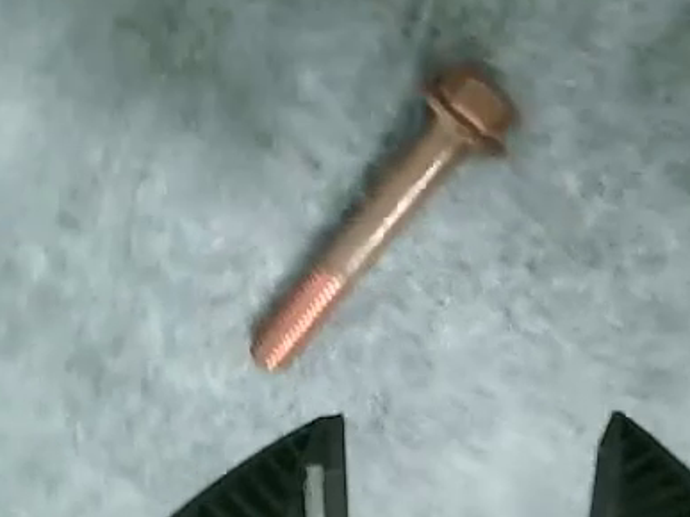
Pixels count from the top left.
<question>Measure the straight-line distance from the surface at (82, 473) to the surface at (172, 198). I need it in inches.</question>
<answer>2.8 inches</answer>
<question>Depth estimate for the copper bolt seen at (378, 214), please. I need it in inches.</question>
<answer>6.5 inches</answer>
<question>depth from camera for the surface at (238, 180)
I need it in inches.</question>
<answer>6.5 inches</answer>
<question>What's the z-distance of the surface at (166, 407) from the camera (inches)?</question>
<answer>7.2 inches</answer>
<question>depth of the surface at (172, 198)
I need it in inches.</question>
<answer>6.6 inches</answer>
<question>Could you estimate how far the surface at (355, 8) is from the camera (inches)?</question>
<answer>6.1 inches</answer>
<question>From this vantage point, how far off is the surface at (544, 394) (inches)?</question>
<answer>7.2 inches</answer>
